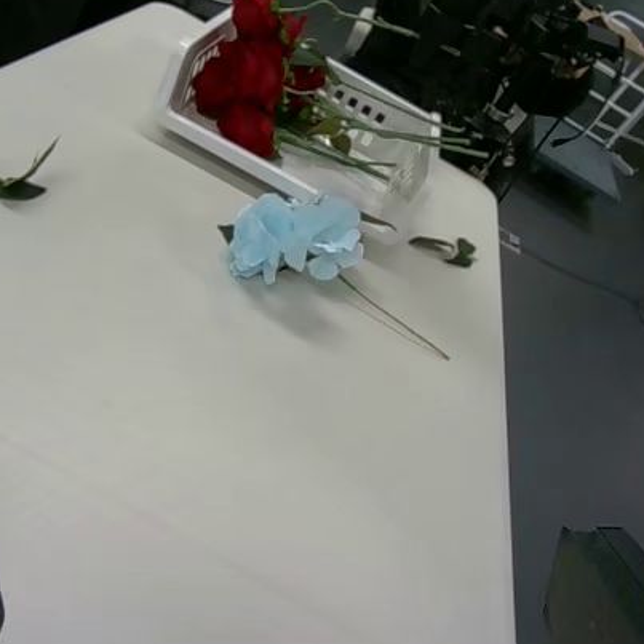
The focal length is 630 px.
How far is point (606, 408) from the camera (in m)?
2.174
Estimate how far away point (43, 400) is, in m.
0.477
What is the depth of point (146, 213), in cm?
69.4
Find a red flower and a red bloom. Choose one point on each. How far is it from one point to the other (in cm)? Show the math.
Red flower: pixel (242, 125), depth ~ 81.5 cm
Red bloom: pixel (216, 85), depth ~ 84.3 cm
Offset across the image ~ 6.9 cm
Depth offset = 84.3 - 81.5 = 2.8 cm
Total distance = sqrt(offset across the image**2 + depth offset**2) = sqrt(6.9**2 + 2.8**2) = 7.4 cm
